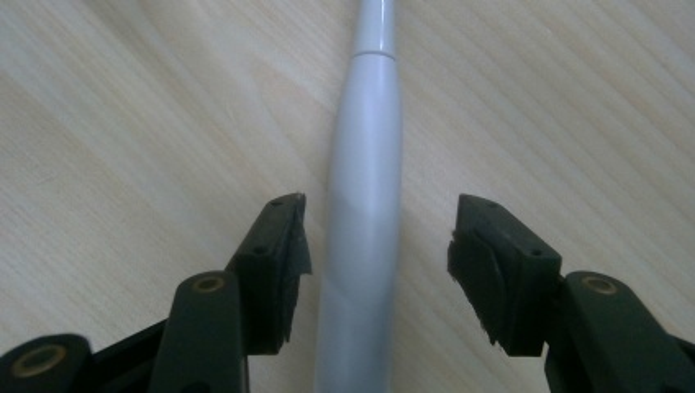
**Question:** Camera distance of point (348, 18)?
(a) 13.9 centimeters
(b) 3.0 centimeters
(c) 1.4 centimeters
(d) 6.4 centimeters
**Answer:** (a) 13.9 centimeters

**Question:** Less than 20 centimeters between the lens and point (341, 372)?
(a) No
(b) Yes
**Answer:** (b) Yes

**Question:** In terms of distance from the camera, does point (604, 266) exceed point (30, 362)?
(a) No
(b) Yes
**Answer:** (b) Yes

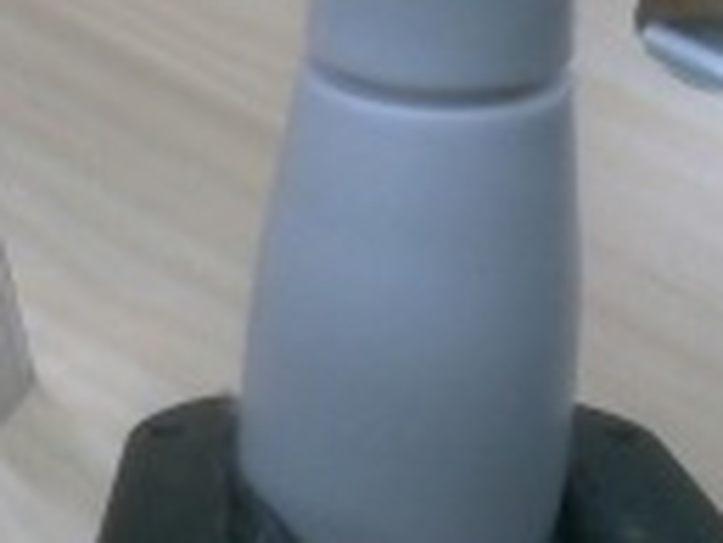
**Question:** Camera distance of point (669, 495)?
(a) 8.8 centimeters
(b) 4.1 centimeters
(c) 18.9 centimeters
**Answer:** (a) 8.8 centimeters

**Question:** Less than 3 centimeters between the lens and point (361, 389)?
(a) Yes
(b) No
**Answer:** (b) No

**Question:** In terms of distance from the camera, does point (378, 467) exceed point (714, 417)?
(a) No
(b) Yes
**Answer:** (a) No

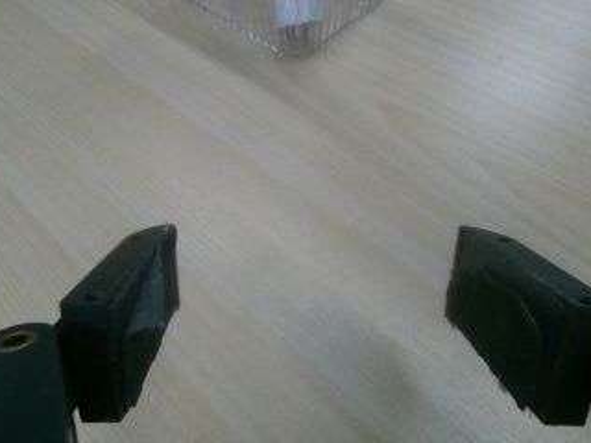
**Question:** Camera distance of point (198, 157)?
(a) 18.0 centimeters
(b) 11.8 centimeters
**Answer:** (a) 18.0 centimeters

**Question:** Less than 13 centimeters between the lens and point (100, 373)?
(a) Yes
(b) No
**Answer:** (a) Yes

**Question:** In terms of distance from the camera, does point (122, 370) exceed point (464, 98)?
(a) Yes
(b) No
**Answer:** (b) No

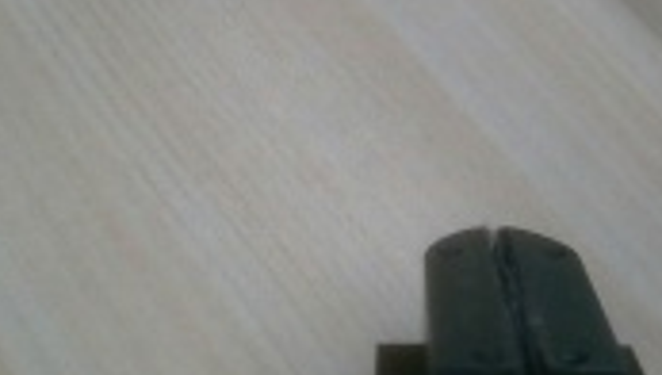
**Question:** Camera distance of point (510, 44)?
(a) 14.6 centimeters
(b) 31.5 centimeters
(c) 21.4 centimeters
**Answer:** (a) 14.6 centimeters

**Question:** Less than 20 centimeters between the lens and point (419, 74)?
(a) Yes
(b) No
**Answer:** (a) Yes

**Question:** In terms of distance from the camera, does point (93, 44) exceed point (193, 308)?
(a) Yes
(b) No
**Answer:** (a) Yes

